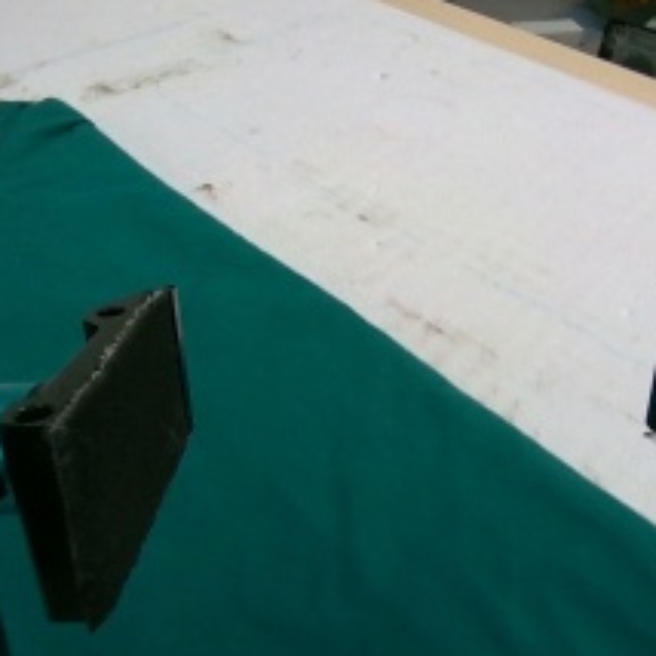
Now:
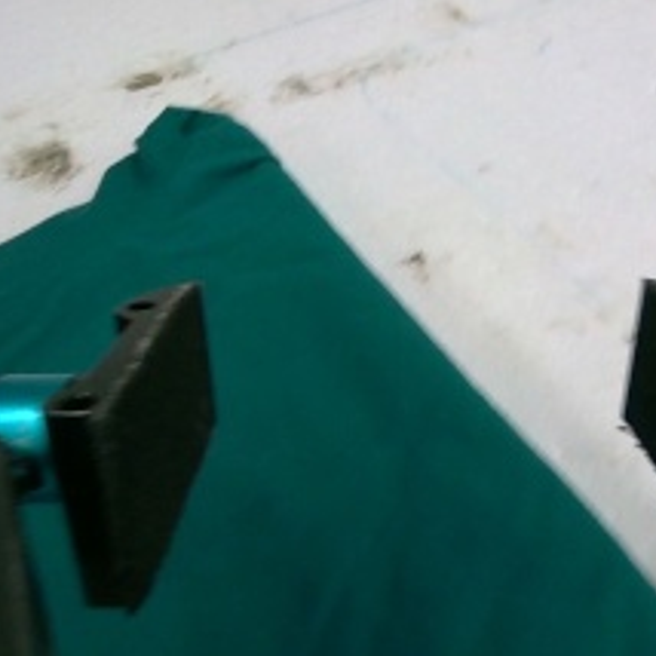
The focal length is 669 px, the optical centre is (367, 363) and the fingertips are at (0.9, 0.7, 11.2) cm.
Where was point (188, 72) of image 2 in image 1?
[6, 83]
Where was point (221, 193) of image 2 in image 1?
[60, 155]
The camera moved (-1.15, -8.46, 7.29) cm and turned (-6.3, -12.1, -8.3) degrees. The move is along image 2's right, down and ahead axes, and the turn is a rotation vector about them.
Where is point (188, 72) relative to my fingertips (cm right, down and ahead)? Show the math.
Match in image 1: (6, 83)
Lens distortion: small
Corrected for the turn = (6, 83) rotated by (6.3, 12.1, 8.3) degrees = (204, -20)
Disparity in y = -20 - 72 = -92 px
Pixels from centre = -20 - 363 = -383 px
Depth = (focal length * move down - pixels from centre * move ahead) / disparity = (669 * (-8.46) - (-383) * 7.29) / (-92) = (-5659.74 - (-2792.07)) / (-92) = -2867.67 / (-92) = 31.2 cm
Right of the camera = (x - centre x) * depth / focal length = (188 - 367) * 31.2 / 669 = -8.3 cm
Down from the camera = (y - centre y) * depth / focal length = (72 - 363) * 31.2 / 669 = -13.6 cm
Offset = (right, down, depth) - fingertips = (-8.3, -13.6, 31.2) - (0.9, 0.7, 11.2) = (-9.2, -14.3, 20.0) cm
Between the fingers? no
